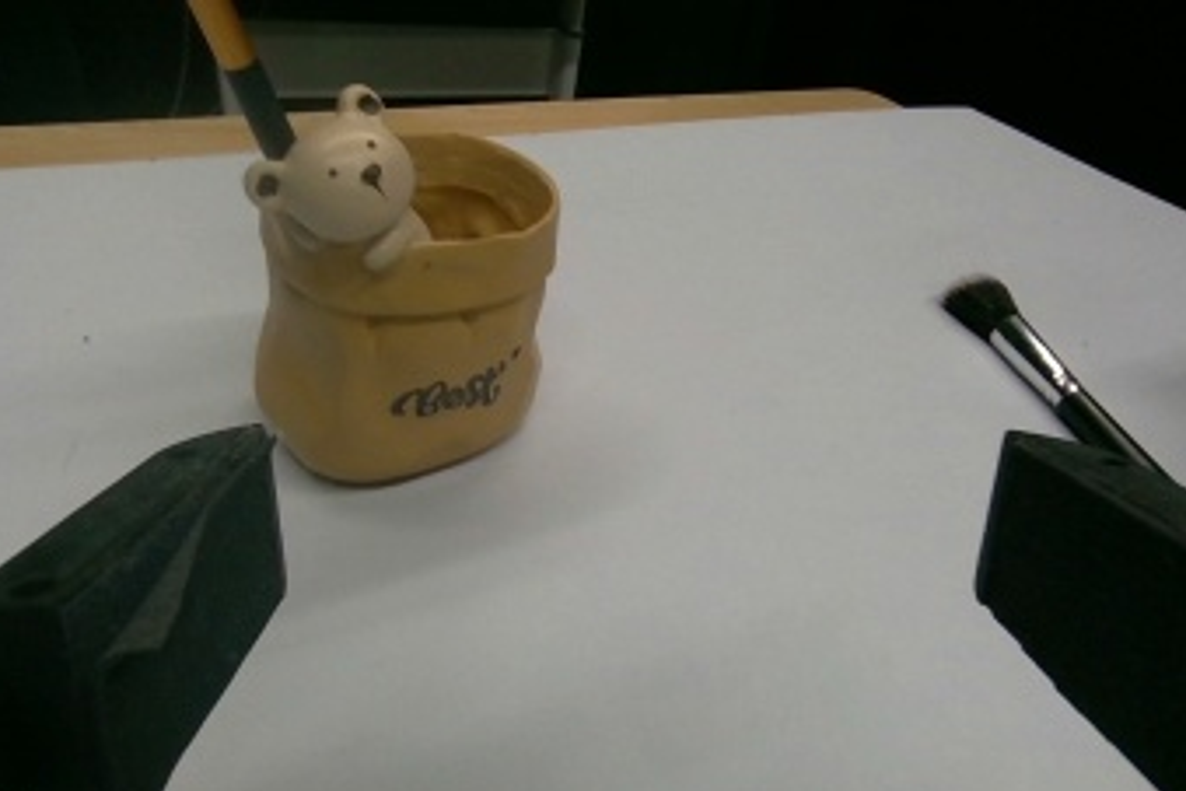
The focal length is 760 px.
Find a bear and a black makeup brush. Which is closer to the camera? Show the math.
Bear: at (337, 187), depth ≈ 15.4 cm
Black makeup brush: at (974, 302), depth ≈ 33.1 cm
Comparison: 15.4 < 33.1
Closer to the camera: bear
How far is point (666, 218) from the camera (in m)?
0.38
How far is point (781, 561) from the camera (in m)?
0.22
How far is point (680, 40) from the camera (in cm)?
175.2
